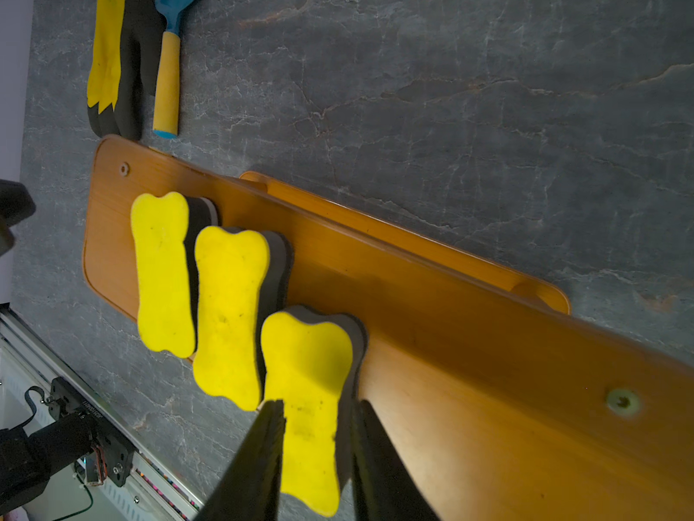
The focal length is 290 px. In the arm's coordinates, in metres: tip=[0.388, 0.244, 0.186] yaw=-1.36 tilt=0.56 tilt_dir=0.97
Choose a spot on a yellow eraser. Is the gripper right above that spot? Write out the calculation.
Yellow eraser: pixel (240, 259)
Going straight down, the gripper lands at: (329, 398)
Error right in the image ~ -0.038 m
Error up in the image ~ 0.047 m
Image right, in the arm's axes = (cos(yaw), sin(yaw)) = (cos(-1.36), sin(-1.36)) = (0.209, -0.978)
Image up, in the arm's axes = (-sin(yaw), cos(yaw)) = (0.978, 0.209)
Move = error right * image right + error up * image up = -0.038 * (0.209, -0.978) + 0.047 * (0.978, 0.209) = (0.038, 0.047) m
New position = tip + move = (0.388, 0.244) + (0.038, 0.047) = (0.426, 0.291) m
Distance to move = sqrt(0.038**2 + 0.047**2) = 0.060 m
Lined up (within 0.02 m)? 0.060 >= 0.02, so no
